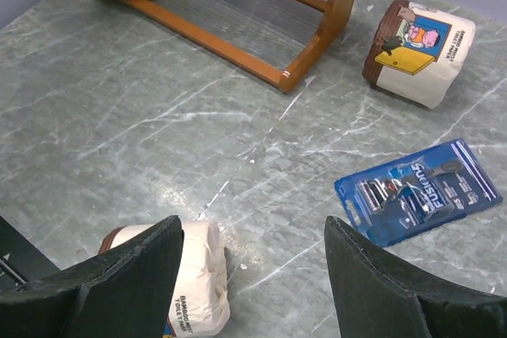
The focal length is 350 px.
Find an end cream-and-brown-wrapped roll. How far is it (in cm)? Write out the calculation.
Pixel: (422, 43)
Edges: (376, 34), (461, 68)
Span in pixels = √((461 - 376)² + (68 - 34)²) = 92 px
True span ≈ 11.2 cm
Distance = focal length · true span / span in pixels = 350 · 11.2 / 92 = 42.6 cm
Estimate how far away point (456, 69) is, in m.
0.422
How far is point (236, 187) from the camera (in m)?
0.459
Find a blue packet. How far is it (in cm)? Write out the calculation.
Pixel: (436, 186)
Edges: (404, 156), (432, 228)
Span in pixels = √((432 - 404)² + (228 - 156)²) = 77 px
True span ≈ 10.1 cm
Distance = focal length · true span / span in pixels = 350 · 10.1 / 77 = 45.9 cm
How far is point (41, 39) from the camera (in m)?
0.581
